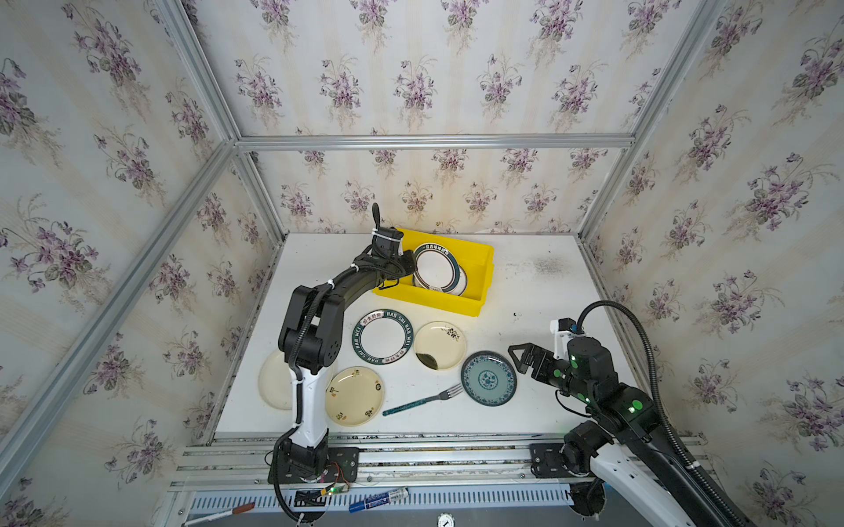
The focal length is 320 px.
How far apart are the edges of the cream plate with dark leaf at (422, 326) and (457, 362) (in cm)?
14.7
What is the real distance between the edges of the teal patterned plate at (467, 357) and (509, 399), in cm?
14.8
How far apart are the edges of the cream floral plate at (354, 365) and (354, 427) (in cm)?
15.0
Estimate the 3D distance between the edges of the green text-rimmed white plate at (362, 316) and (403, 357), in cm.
18.3
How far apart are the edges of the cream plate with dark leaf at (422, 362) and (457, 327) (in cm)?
15.2
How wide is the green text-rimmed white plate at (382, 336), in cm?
17.1
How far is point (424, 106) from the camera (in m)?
0.956
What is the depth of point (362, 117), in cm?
98.3
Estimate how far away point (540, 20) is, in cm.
80.0
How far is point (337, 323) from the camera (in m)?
0.559
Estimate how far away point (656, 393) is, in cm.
50.2
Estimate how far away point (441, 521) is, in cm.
67.7
